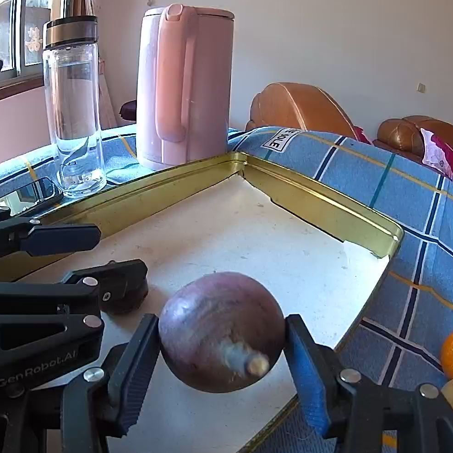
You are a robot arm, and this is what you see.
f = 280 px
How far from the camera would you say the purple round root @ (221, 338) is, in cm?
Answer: 8.9
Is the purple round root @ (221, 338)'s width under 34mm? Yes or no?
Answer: no
